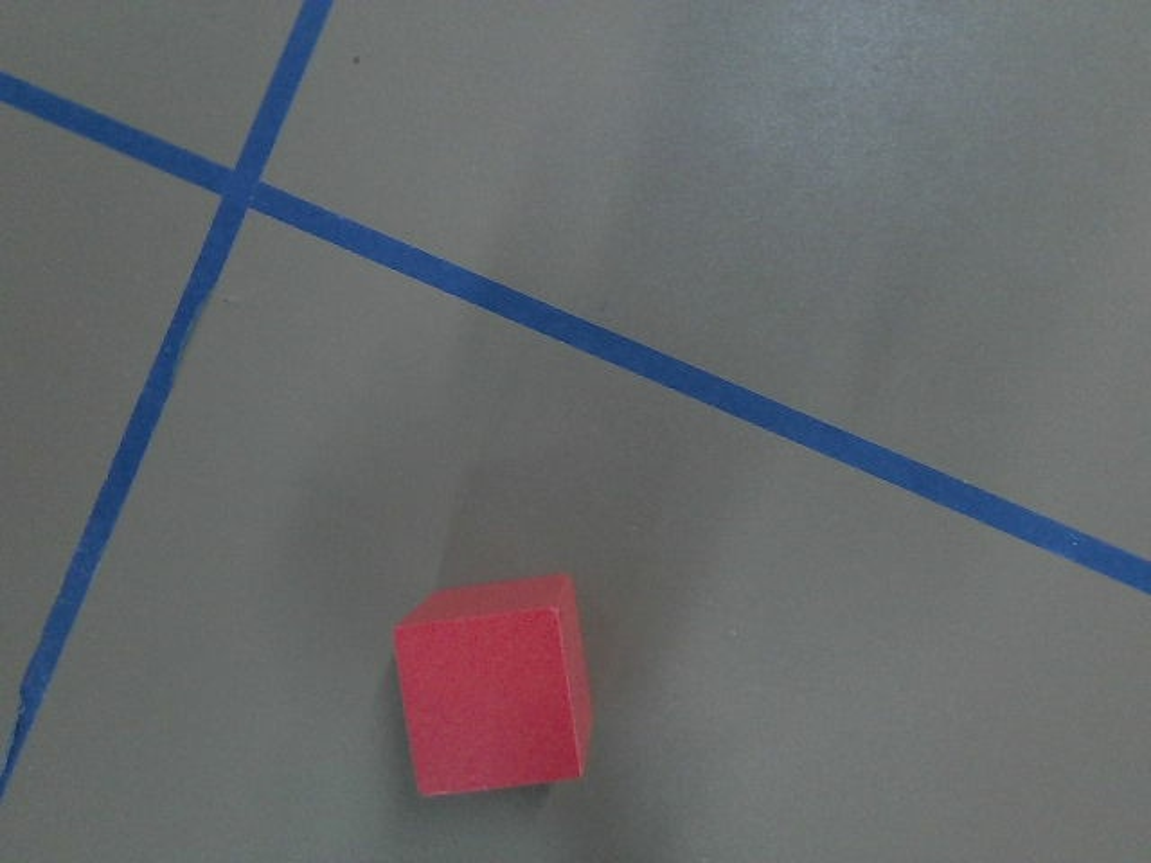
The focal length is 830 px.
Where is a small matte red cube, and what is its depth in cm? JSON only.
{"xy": [490, 655], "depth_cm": 23.9}
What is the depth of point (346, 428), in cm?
29.3
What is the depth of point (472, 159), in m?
0.288
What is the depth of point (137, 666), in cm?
29.9
